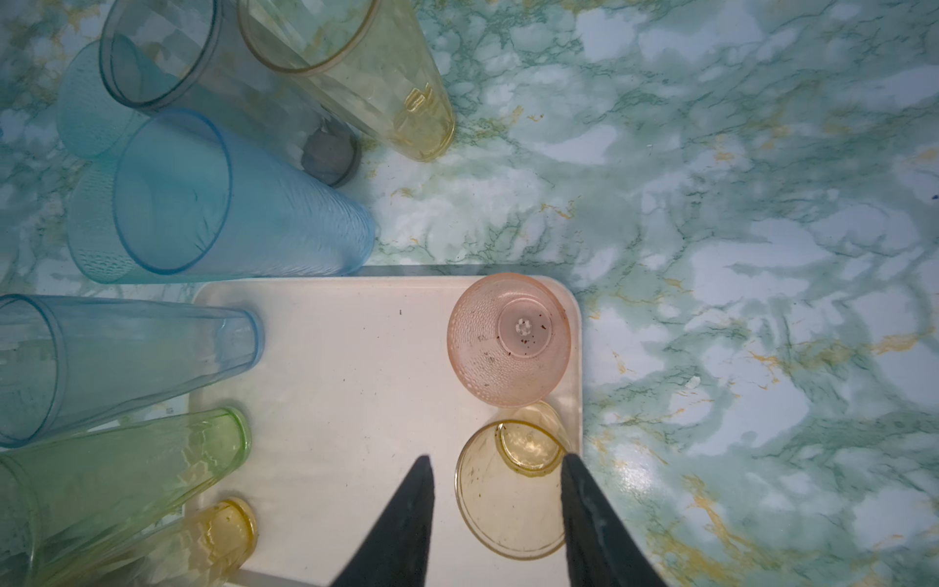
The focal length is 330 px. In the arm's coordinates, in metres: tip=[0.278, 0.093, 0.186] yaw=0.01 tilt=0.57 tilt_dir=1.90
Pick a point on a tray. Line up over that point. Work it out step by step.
Tray: pixel (353, 400)
Spot straight below the gripper: (525, 390)
Offset right in the picture: about -0.165 m
Offset up in the picture: about -0.032 m
Picture right, in the arm's axes = (cos(yaw), sin(yaw)) = (cos(0.01), sin(0.01)) = (1.000, 0.010)
Picture up, in the arm's axes = (-sin(yaw), cos(yaw)) = (-0.010, 1.000)
Move = offset right * picture right + offset up * picture up = -0.165 * (1.000, 0.010) + (-0.032) * (-0.010, 1.000) = (-0.165, -0.034) m
Goal = tip + move = (0.278, 0.093) + (-0.165, -0.034) = (0.113, 0.059) m
Distance to move = sqrt((-0.165)^2 + (-0.034)^2) = 0.168 m
Lined up already (within 0.02 m)? 0.168 >= 0.02, so no
